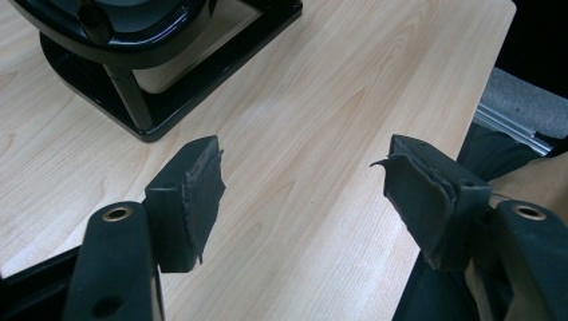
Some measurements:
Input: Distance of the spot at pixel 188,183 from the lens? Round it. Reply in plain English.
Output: Maybe 8 cm.
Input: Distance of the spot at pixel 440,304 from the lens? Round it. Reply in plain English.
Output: Maybe 31 cm.
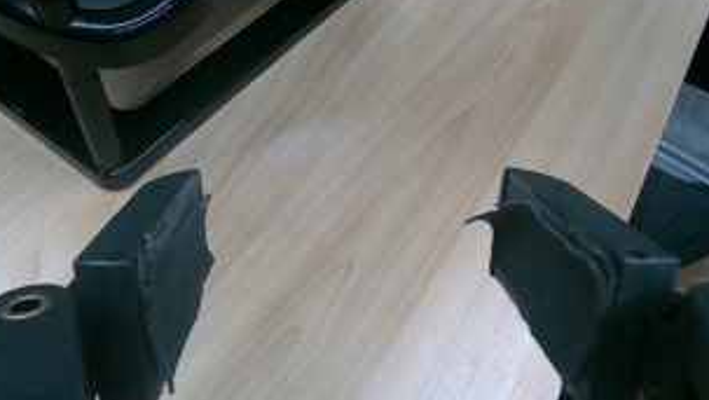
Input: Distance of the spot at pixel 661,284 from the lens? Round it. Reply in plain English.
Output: Maybe 7 cm.
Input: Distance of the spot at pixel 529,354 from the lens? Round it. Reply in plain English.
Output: Maybe 27 cm.
